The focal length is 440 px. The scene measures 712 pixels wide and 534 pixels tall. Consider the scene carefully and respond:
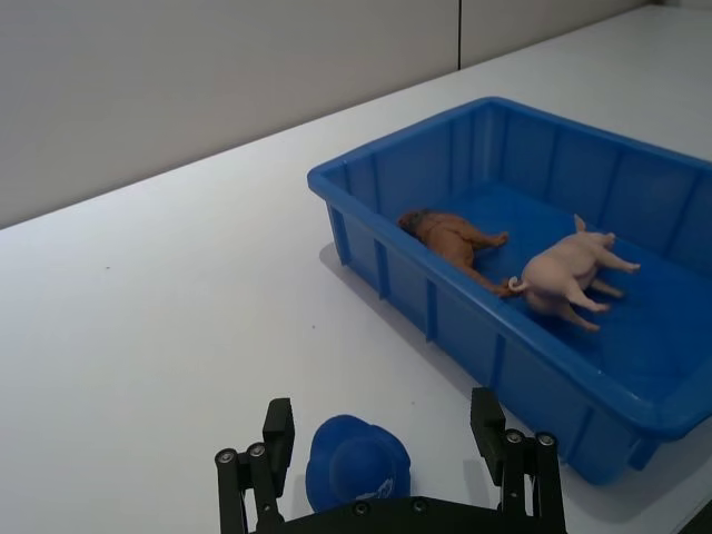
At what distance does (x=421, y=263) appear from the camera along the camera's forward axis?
0.201m

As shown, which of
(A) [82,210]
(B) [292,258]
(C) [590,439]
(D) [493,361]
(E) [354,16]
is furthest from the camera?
(E) [354,16]

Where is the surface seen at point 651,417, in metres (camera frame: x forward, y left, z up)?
(0.138, -0.093, -0.050)

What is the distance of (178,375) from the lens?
0.259 meters

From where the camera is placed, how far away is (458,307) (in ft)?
0.676

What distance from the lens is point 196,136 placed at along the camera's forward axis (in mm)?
475

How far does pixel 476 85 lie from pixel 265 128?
0.277m

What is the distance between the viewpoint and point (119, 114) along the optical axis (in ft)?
1.394

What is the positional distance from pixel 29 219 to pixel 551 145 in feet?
1.558

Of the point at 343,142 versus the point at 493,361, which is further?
the point at 343,142

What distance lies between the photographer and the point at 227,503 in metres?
0.144

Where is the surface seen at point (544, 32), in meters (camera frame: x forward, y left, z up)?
(0.666, -0.287, 0.349)

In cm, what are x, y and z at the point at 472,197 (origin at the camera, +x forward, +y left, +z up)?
(35.7, -9.3, 5.1)

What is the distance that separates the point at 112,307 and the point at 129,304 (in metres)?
0.012

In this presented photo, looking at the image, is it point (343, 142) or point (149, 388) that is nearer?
point (149, 388)

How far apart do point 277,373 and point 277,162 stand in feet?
0.861

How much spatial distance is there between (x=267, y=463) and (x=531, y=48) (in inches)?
27.45

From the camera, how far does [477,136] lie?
0.346 metres

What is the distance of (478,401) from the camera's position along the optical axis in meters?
0.170

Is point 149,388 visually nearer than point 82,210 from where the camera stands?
Yes

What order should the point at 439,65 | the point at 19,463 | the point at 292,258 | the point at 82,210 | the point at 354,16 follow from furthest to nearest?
the point at 439,65
the point at 354,16
the point at 82,210
the point at 292,258
the point at 19,463

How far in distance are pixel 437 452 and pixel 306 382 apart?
8.0 centimetres

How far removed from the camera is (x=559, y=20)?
26.30 inches
